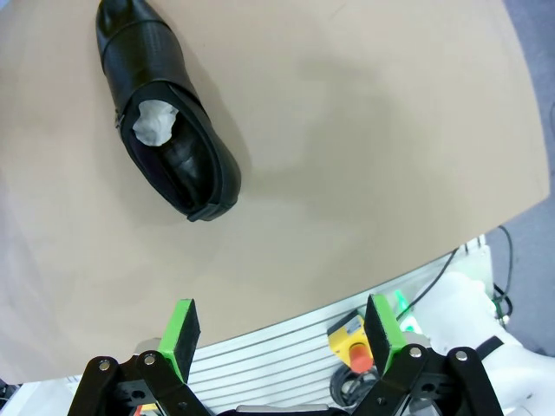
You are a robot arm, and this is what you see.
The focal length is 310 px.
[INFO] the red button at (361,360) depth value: 0.464 m
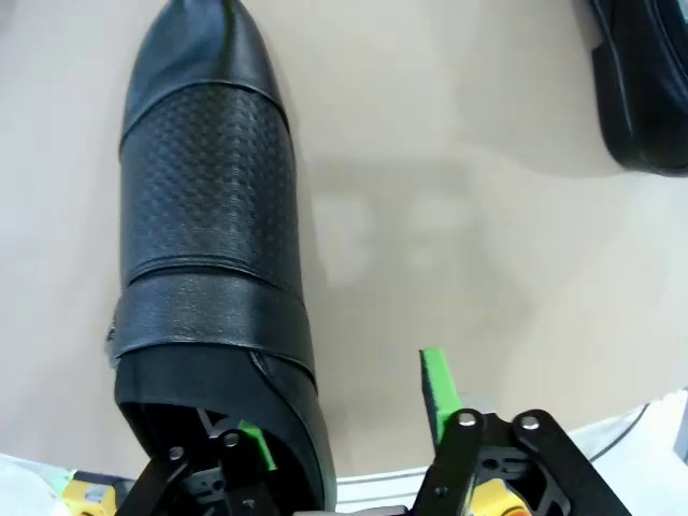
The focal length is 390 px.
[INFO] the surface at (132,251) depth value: 0.124 m
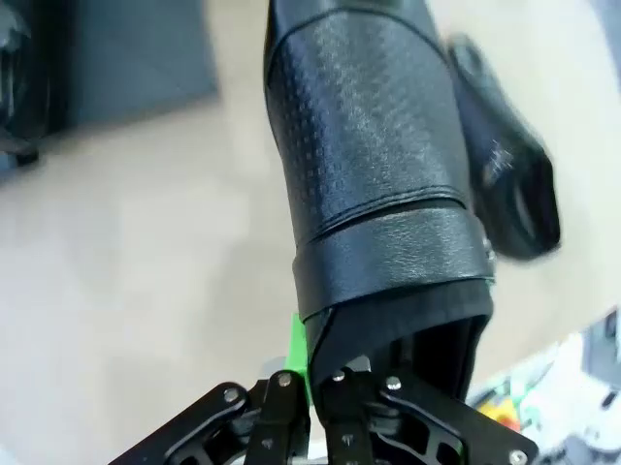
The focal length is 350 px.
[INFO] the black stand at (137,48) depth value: 0.246 m
